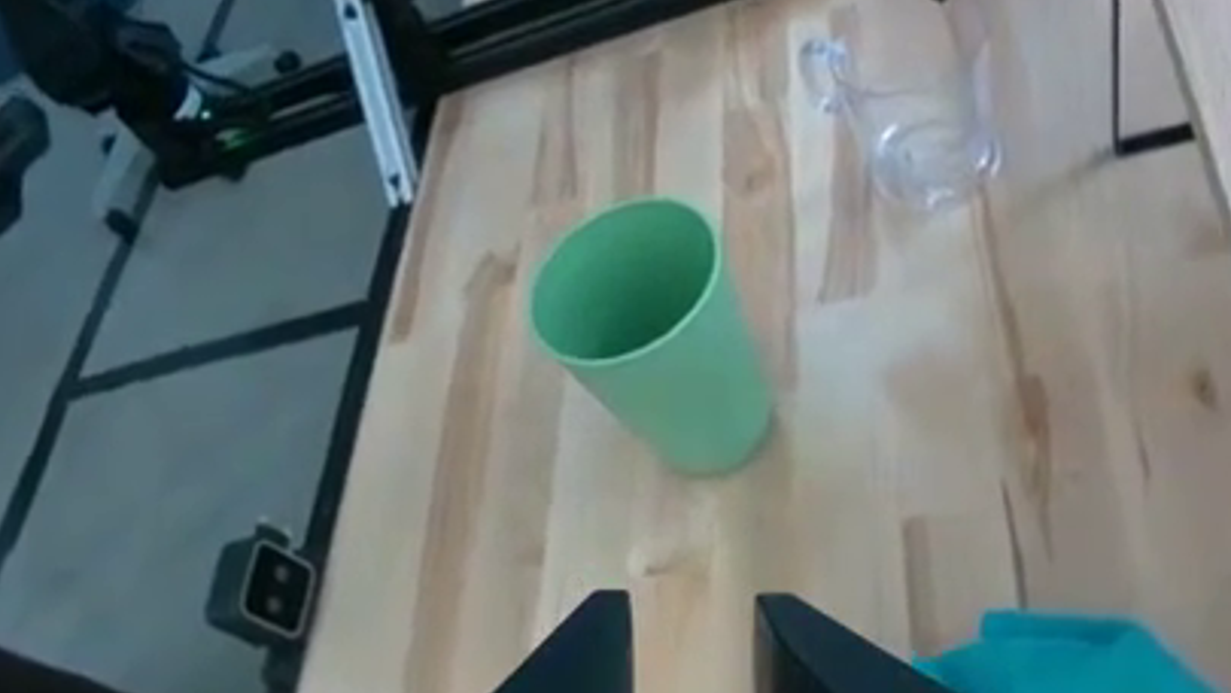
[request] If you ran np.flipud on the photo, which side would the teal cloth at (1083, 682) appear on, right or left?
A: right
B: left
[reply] A
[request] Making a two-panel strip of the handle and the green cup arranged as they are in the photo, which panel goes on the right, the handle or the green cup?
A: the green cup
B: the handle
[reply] B
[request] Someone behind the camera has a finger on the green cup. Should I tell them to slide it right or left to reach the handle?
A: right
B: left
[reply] A
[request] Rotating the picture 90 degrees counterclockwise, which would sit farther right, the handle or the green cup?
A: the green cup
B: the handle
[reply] A
